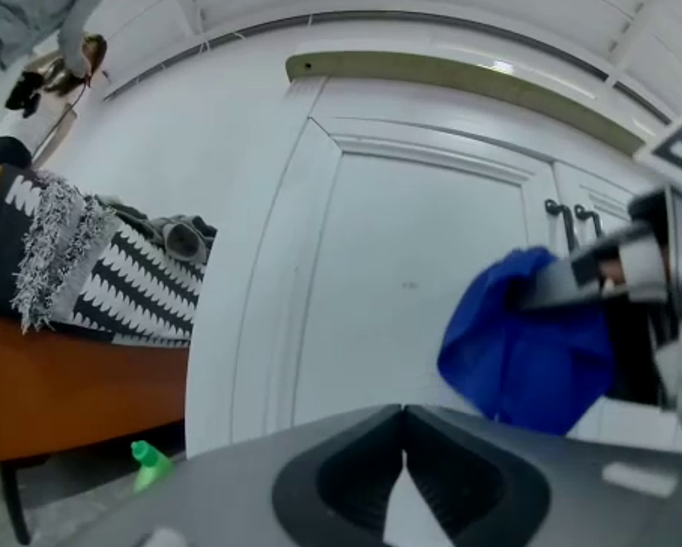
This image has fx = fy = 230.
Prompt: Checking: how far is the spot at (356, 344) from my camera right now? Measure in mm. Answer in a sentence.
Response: In this image, the depth of the spot at (356, 344) is roughly 166 mm.

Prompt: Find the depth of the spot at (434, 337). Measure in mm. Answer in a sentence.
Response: The camera sees the spot at (434, 337) at a depth of 157 mm.

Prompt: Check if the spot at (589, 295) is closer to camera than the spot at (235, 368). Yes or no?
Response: Yes.

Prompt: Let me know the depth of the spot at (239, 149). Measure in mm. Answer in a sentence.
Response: The spot at (239, 149) appears at a camera distance of 358 mm.

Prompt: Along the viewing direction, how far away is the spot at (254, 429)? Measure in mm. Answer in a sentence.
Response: The range from the camera to the spot at (254, 429) is 157 mm.

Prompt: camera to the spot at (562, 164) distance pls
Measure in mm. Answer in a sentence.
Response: From where the picture was taken, the spot at (562, 164) is about 178 mm away.

